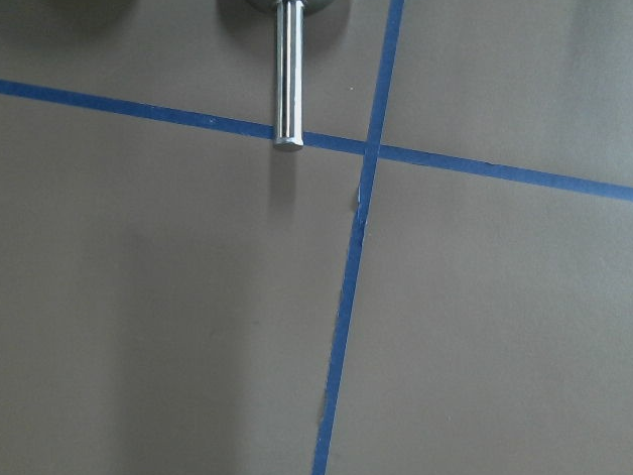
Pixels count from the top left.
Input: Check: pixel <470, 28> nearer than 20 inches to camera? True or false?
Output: true
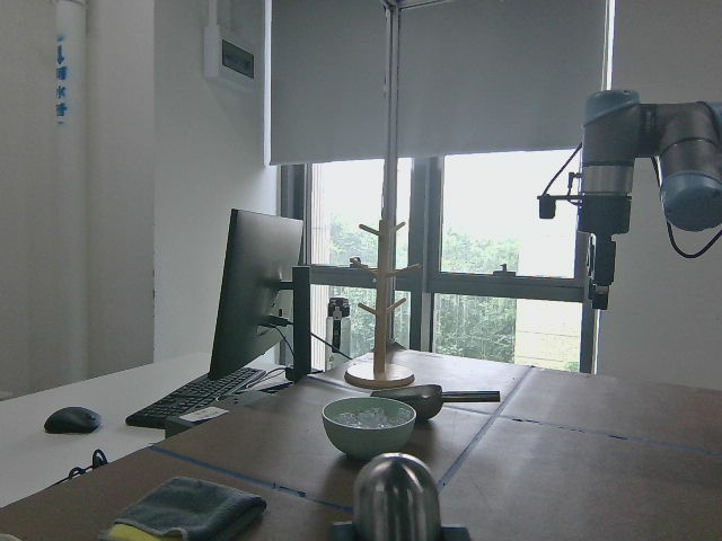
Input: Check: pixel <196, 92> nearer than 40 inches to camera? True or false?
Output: false
